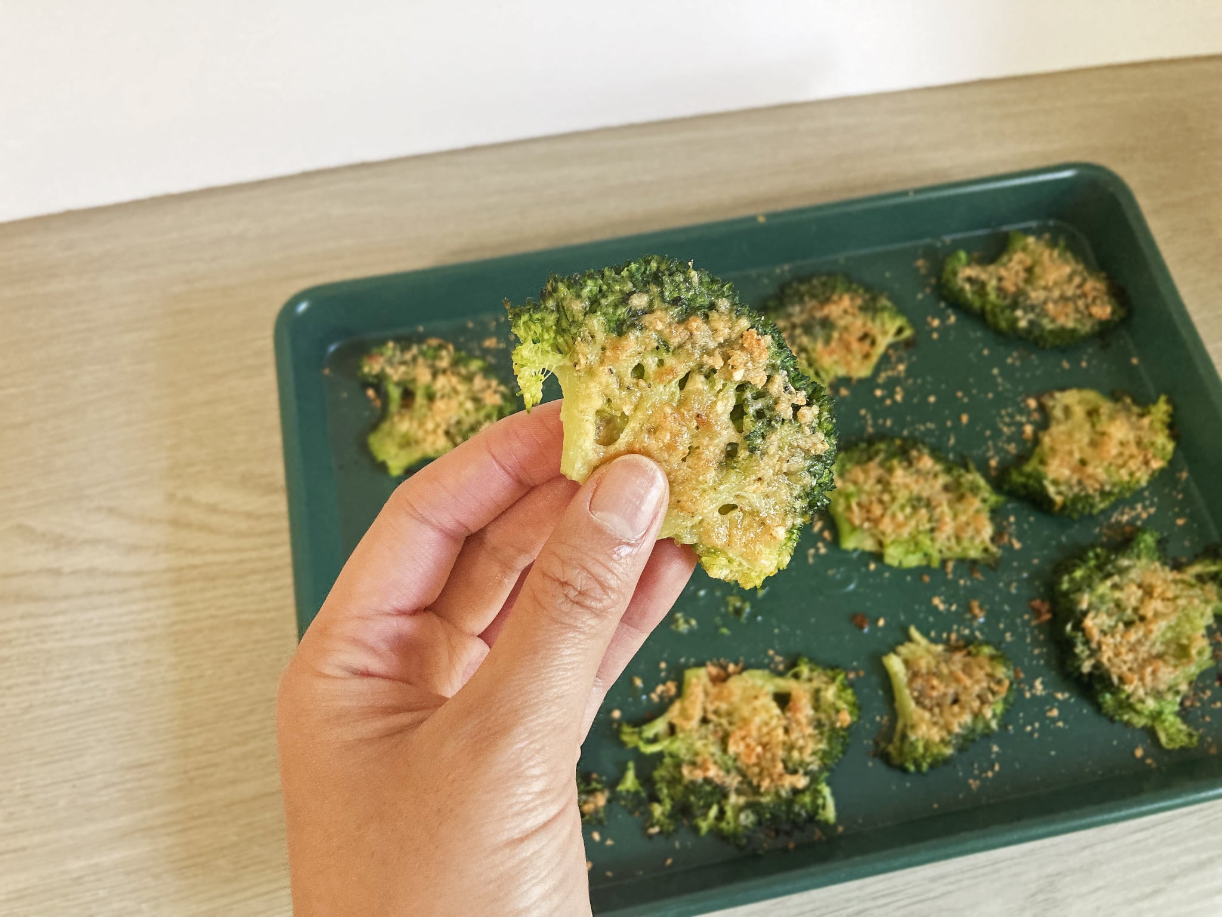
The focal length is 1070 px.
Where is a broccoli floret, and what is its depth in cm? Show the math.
Position in the image: (684, 405)
Edges: (552, 275), (804, 522)
Size in pixels = sqrt((804 - 552)**2 + (522 - 275)**2) = 353 px
Real size ~ 7.3 cm
Distance = focal length * real size / size in pixels = 1070 * 7.3 / 353 = 22.1 cm
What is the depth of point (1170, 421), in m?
0.329
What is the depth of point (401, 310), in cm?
33.0
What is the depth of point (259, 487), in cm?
31.9
